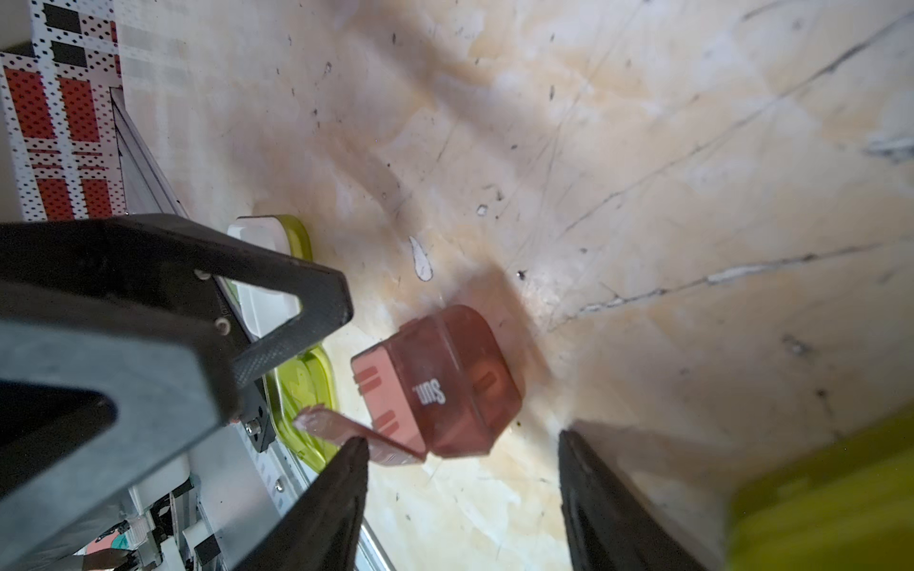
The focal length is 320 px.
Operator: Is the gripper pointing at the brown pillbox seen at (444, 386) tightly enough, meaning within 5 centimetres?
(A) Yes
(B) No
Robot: A
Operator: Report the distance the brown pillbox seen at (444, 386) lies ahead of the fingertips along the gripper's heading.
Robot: 0.7 centimetres
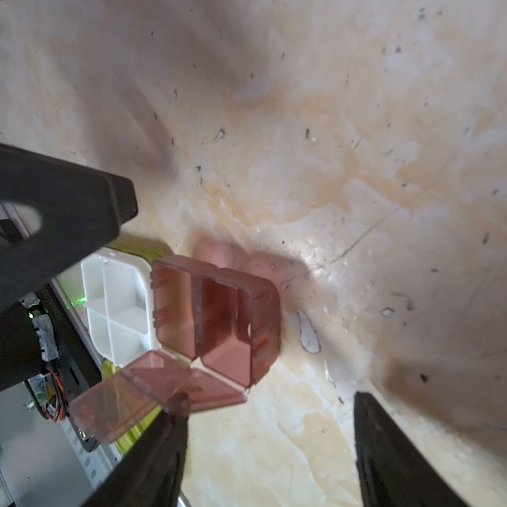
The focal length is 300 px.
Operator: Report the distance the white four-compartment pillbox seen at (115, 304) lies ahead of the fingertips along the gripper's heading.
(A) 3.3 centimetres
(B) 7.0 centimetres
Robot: B
